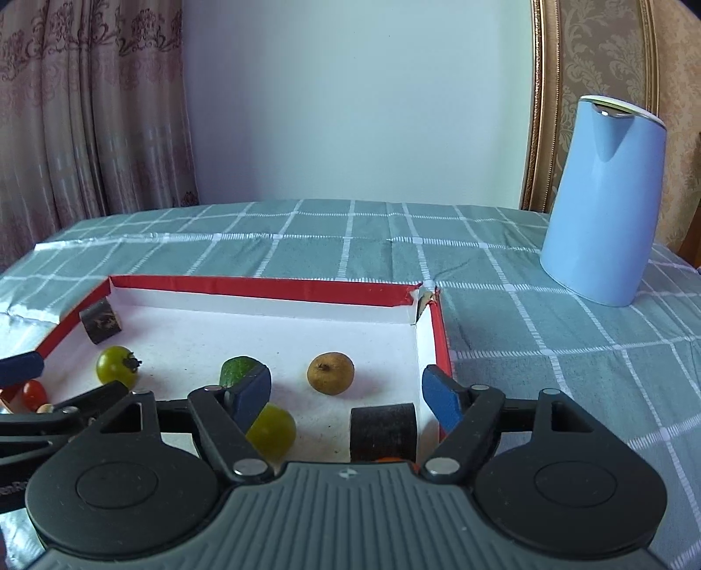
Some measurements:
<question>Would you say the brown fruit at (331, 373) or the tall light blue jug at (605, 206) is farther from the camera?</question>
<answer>the tall light blue jug</answer>
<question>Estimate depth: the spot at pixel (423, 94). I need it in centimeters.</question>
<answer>about 82.6 cm</answer>
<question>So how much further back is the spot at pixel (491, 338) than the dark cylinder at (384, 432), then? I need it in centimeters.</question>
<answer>about 10.6 cm</answer>
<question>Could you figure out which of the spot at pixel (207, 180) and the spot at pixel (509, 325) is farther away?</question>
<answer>the spot at pixel (207, 180)</answer>
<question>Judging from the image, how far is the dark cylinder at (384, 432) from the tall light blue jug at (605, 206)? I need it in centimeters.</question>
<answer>about 32.8 cm</answer>
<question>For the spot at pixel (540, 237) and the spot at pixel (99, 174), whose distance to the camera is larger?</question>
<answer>the spot at pixel (99, 174)</answer>
